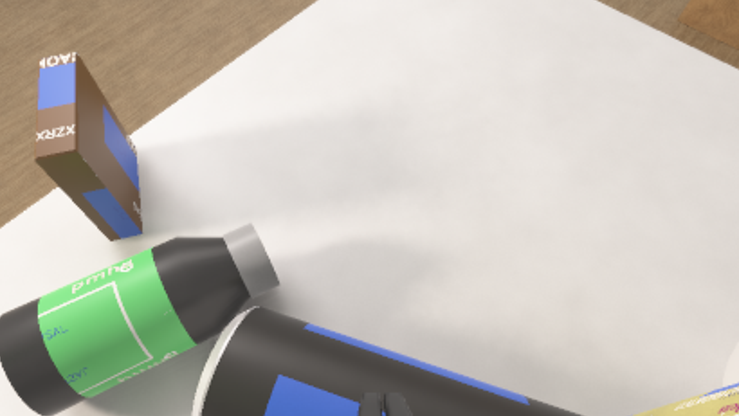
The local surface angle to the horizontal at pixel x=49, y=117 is 0°.
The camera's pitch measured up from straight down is 30°.
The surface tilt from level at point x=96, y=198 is 90°.
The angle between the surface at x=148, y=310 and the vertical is 61°.
